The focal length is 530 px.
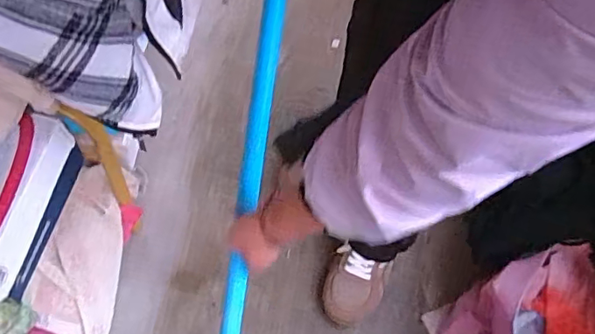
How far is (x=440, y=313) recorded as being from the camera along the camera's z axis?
2.935 feet

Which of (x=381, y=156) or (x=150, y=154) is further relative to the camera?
(x=150, y=154)

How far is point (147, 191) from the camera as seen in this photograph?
0.96 m

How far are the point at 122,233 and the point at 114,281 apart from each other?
76 mm

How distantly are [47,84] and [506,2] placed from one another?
41.4cm

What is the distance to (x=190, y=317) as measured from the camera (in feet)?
2.89

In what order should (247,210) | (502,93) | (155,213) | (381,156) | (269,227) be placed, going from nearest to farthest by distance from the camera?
1. (502,93)
2. (381,156)
3. (269,227)
4. (247,210)
5. (155,213)

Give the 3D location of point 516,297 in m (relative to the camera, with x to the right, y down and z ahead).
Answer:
(0.288, 0.172, 0.726)

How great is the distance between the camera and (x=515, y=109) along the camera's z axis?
0.24 metres

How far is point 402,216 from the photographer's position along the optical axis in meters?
0.36

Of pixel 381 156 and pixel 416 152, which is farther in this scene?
pixel 381 156

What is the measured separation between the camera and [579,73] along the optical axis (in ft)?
0.67

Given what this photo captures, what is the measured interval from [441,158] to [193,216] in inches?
28.66

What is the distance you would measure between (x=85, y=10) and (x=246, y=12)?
0.81m

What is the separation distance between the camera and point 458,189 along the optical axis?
0.32 metres

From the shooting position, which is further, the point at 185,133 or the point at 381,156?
the point at 185,133

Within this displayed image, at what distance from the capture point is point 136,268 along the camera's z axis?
908 mm

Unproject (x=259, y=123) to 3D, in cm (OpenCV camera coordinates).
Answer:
(-4.3, -4.8, 57.7)

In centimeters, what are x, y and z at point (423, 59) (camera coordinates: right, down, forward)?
(6.7, -5.8, 28.4)

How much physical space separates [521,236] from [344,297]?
408mm

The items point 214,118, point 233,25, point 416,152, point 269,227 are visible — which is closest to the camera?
point 416,152

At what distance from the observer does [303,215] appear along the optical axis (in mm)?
483

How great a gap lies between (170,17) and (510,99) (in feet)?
1.43
